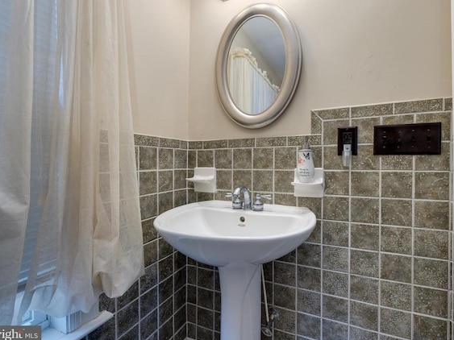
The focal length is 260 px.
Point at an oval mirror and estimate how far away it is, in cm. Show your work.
Pixel: (257, 65)
Opposite edges: (247, 126), (267, 4)
Apparent span = √((267 - 247)² + (126 - 4)²) = 124 px
True span ≈ 54.9 cm
Depth = focal length · true span / apparent span = 260 · 54.9 / 124 = 115.1 cm
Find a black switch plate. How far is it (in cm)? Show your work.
Pixel: (407, 138)
Opposite edges: (374, 140), (440, 137)
Apparent span = √((440 - 374)² + (140 - 137)²) = 66 px
True span ≈ 23.3 cm
Depth = focal length · true span / apparent span = 260 · 23.3 / 66 = 91.8 cm
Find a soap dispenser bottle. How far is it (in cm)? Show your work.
Pixel: (306, 163)
Opposite edges: (306, 136), (306, 182)
Apparent span = 182 - 136 = 46 px
True span ≈ 17.9 cm
Depth = focal length · true span / apparent span = 260 · 17.9 / 46 = 101.2 cm
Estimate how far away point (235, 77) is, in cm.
121.9
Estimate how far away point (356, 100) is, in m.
1.01
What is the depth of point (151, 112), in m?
1.10
